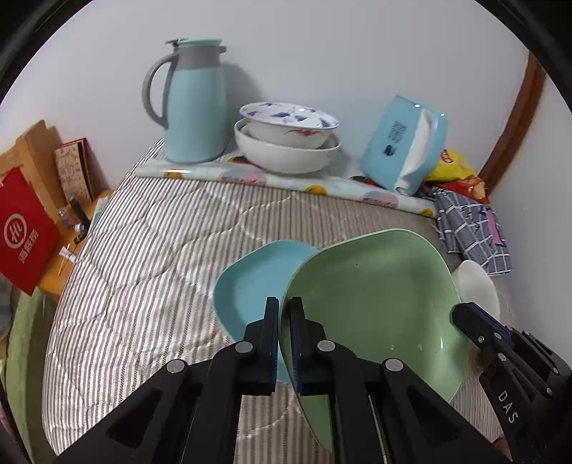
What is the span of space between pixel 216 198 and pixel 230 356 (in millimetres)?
295

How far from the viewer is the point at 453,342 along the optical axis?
12.3 centimetres

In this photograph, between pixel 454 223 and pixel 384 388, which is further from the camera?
pixel 454 223

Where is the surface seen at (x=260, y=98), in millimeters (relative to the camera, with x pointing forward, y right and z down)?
(393, -47, -325)

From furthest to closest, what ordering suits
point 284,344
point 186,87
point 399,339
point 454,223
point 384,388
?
point 454,223 > point 186,87 > point 399,339 > point 284,344 > point 384,388

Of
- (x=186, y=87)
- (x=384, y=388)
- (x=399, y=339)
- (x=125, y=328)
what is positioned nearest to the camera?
(x=384, y=388)

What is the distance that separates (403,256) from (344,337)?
77mm

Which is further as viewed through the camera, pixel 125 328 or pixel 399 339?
pixel 125 328

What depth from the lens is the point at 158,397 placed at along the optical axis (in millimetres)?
51

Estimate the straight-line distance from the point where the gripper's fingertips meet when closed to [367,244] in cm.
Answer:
7.1

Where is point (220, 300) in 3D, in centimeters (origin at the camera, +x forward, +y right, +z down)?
(19.9, -5.9, 4.9)

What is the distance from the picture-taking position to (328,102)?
401 mm

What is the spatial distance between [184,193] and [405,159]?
400mm

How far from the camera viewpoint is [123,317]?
0.644 ft

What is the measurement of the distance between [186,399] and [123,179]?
17.00 inches

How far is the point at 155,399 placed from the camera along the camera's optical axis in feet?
0.165

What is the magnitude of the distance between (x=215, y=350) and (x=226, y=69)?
0.499 meters

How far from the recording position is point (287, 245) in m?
0.255

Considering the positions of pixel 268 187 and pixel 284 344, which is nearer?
pixel 284 344

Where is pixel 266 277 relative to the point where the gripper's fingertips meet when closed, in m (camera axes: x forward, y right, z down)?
(0.113, -0.017, -0.003)

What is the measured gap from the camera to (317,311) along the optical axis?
0.455 feet

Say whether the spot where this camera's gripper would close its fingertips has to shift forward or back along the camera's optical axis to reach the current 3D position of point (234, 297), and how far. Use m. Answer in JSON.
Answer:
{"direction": "forward", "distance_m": 0.089}

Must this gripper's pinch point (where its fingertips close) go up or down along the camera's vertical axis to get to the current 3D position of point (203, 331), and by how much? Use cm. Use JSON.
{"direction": "down", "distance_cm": 5.3}

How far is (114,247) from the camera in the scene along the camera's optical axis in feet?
0.805

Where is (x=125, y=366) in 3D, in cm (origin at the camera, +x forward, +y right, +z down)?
(16.5, -16.8, 12.6)

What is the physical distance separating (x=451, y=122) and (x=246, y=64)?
0.536m

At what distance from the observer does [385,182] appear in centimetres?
39.7
